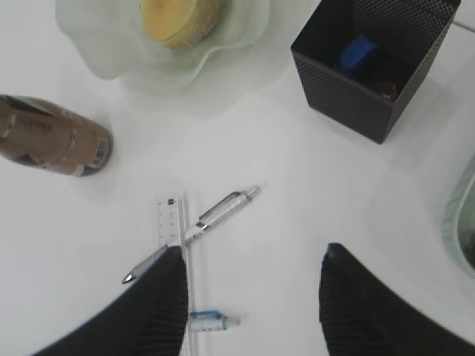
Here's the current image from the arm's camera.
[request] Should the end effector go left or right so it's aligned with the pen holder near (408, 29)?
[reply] Right.
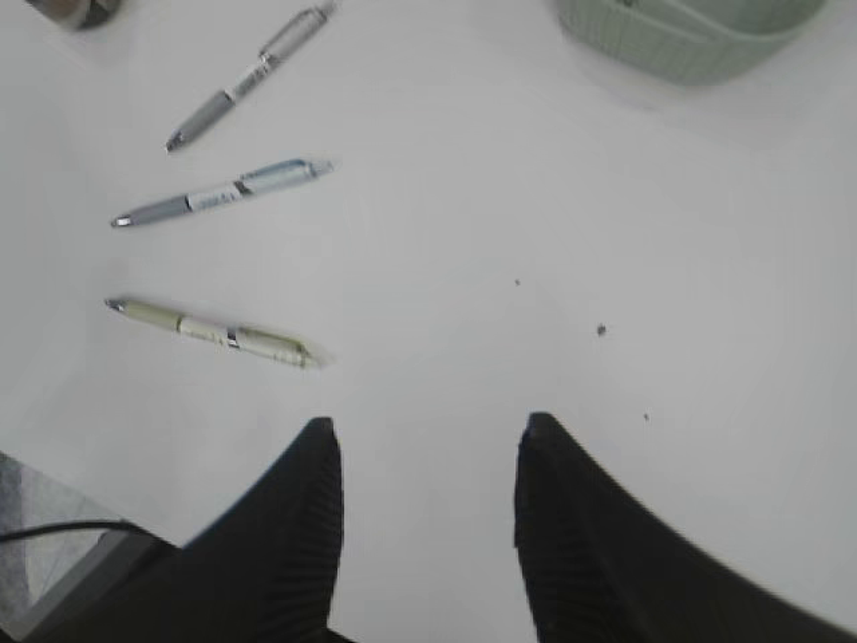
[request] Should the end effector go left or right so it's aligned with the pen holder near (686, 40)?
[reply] Right.
